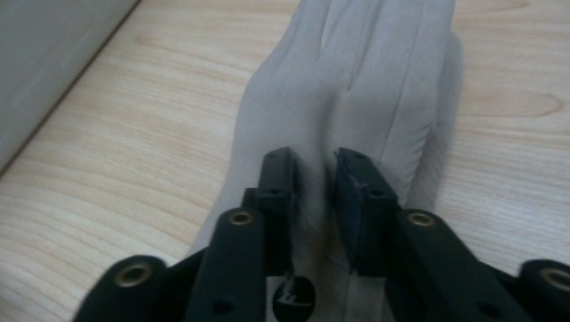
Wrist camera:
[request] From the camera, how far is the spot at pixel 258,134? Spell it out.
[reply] Five inches
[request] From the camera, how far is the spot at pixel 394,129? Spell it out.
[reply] Four inches
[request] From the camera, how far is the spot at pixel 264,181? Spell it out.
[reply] Three inches
